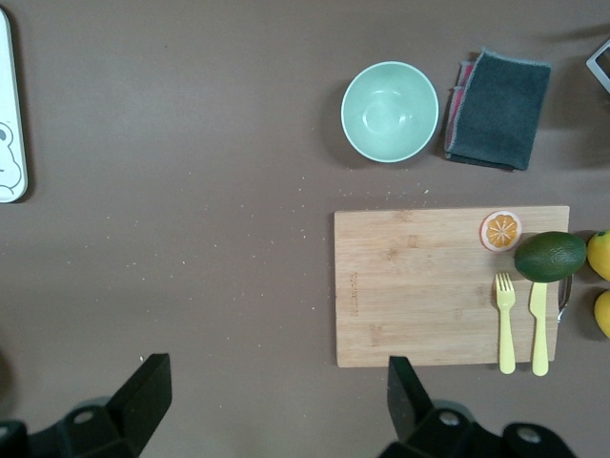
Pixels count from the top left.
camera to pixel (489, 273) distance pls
21 inches
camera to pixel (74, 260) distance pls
22 inches
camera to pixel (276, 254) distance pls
21 inches
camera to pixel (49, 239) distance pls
21 inches
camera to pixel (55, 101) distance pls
20 inches
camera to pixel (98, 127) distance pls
20 inches
